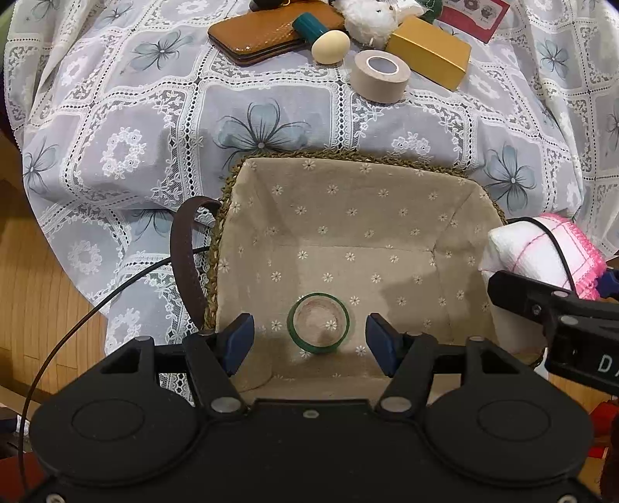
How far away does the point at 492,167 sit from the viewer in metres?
0.230

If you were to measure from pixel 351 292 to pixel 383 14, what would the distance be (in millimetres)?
280

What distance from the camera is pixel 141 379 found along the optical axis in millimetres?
62

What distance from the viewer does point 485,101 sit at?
242mm

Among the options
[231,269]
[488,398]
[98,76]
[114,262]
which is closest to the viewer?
[488,398]

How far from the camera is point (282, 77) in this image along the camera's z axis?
0.210 m

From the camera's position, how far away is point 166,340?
201 mm

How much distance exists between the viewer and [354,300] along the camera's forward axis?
25.5 centimetres

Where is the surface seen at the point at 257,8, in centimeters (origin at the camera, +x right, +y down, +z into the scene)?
(-6.3, -28.1, 23.9)

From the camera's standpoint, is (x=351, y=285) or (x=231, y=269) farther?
(x=351, y=285)

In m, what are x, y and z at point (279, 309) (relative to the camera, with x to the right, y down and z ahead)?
(-0.028, 0.049, 0.244)

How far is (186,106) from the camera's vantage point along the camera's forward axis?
0.194 m

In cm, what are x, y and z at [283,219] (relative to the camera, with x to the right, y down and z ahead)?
(-2.6, -3.0, 25.6)

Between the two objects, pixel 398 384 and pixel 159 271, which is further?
pixel 159 271

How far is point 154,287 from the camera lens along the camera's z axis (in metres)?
0.219

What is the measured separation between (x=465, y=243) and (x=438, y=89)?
157 mm

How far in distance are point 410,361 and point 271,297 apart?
178 mm

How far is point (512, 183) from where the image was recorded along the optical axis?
9.13 inches

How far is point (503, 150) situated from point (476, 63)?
0.163m

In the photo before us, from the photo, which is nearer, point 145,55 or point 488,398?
point 488,398

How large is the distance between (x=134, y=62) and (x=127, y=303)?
0.240 meters

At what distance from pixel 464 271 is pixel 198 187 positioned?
0.838 ft

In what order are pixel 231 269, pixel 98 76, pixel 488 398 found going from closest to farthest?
pixel 488 398, pixel 231 269, pixel 98 76
